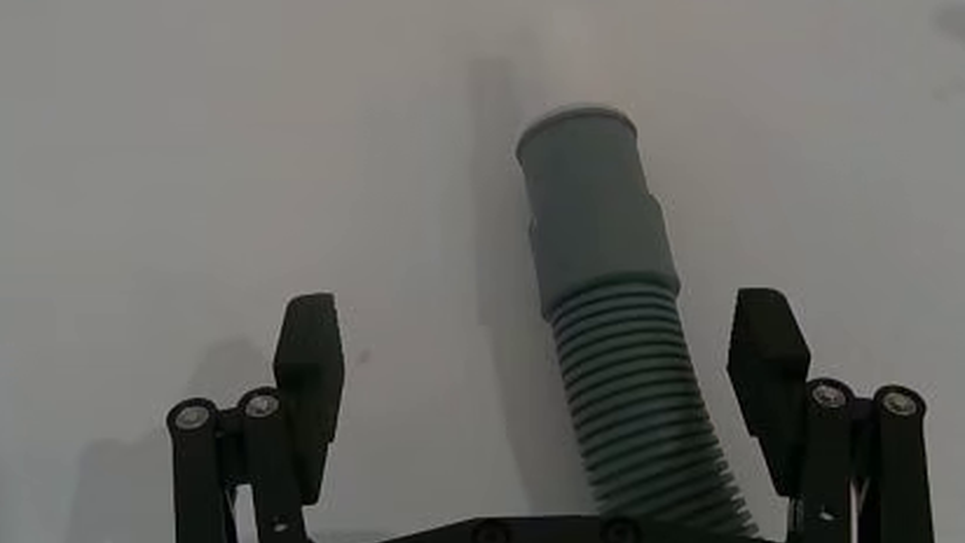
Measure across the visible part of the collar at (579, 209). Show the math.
True size ~ 2.5 cm
Edges: (530, 219), (652, 195)
Size in pixels = sqrt((652 - 530)**2 + (219 - 195)**2) = 124 px
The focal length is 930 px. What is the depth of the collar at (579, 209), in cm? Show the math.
Depth = focal length * true size / size in pixels = 930 * 2.5 / 124 = 18.8 cm
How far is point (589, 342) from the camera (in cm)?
17.2
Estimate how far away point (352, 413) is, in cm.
20.5
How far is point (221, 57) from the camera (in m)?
0.257
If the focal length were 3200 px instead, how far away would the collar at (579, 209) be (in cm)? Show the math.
Depth = focal length * true size / size in pixels = 3200 * 2.5 / 124 = 64.5 cm
